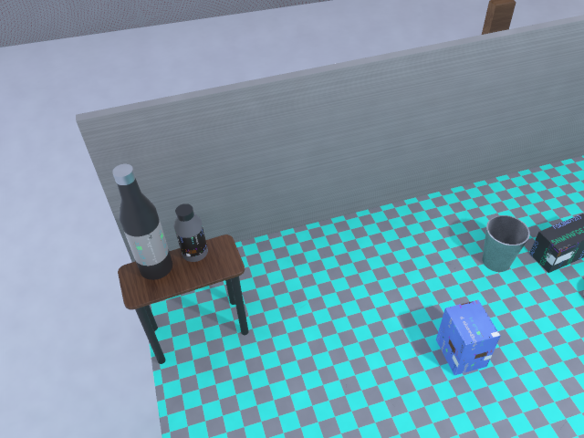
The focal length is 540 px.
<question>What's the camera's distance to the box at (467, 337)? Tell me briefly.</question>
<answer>Maybe 95.8 cm.</answer>
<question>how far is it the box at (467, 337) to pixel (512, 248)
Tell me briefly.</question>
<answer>Roughly 26.3 cm.</answer>
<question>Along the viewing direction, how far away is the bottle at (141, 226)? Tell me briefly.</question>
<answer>Roughly 86.2 cm.</answer>
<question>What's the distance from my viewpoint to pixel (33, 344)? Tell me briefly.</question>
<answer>About 204.0 cm from the camera.</answer>
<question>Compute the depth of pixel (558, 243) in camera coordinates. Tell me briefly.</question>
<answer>The camera is 114.6 cm from pixel (558, 243).</answer>
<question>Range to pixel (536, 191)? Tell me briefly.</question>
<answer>Estimated at 136.6 cm.</answer>
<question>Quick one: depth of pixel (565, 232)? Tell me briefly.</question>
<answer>I'd estimate 116.7 cm.</answer>
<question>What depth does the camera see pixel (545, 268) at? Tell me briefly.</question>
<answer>I'd say 119.2 cm.</answer>
